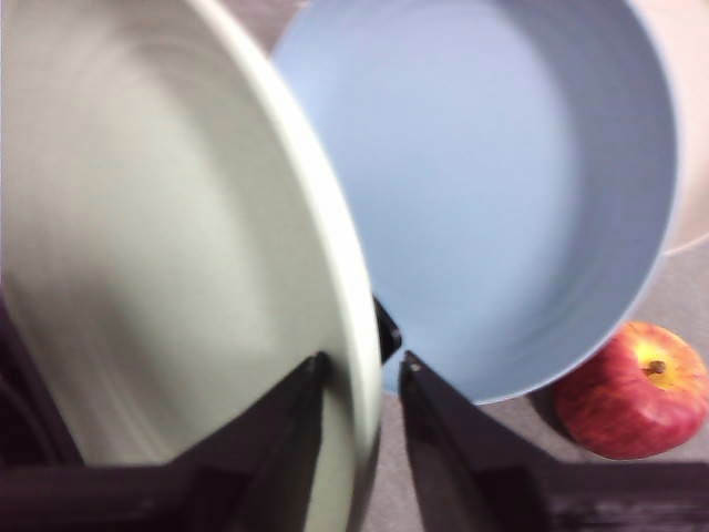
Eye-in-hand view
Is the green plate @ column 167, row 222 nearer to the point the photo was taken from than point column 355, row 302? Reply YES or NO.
NO.
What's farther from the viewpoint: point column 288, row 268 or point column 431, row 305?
point column 431, row 305
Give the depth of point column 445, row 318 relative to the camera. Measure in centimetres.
23.4
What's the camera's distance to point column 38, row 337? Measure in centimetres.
22.5
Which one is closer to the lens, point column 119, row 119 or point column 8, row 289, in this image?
point column 119, row 119
